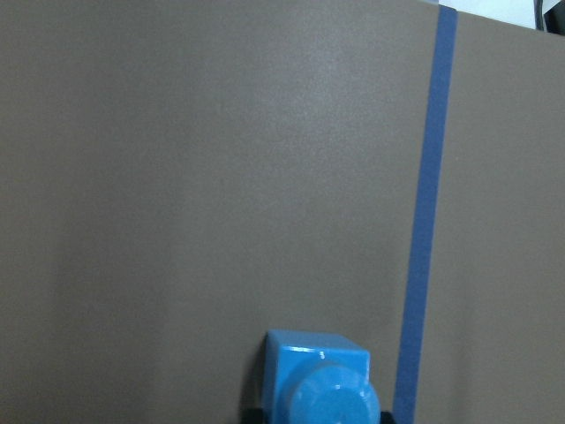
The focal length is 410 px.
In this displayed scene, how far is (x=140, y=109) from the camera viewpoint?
6.95 inches

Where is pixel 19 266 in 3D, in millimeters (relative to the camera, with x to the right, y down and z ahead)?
(-104, 22, 160)

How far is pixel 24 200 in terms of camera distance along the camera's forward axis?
16.4 cm

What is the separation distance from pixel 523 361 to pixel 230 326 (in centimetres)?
13.4

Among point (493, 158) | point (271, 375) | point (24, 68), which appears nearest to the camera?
point (271, 375)

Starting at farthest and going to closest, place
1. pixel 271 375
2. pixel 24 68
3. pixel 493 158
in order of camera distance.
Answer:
pixel 493 158 > pixel 24 68 > pixel 271 375

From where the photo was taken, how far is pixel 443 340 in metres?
0.182

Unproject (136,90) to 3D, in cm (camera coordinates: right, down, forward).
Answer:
(-6.4, -5.2, 17.8)

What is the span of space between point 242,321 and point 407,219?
8.7 cm

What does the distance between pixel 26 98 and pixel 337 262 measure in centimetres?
14.9

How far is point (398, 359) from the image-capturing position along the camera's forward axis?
17.7 centimetres

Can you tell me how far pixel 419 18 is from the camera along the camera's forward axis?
205 millimetres

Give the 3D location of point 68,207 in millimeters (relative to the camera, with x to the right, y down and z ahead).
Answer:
(-88, -1, 166)

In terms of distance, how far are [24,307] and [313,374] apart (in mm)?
115

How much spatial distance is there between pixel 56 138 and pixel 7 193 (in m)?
0.029

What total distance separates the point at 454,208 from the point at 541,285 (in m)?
0.056

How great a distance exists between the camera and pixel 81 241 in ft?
0.541

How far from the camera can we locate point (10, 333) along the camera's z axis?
156 mm

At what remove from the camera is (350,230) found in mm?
183

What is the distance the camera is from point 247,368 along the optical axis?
0.549 ft

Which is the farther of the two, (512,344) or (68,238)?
(512,344)

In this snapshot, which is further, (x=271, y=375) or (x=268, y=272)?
(x=268, y=272)
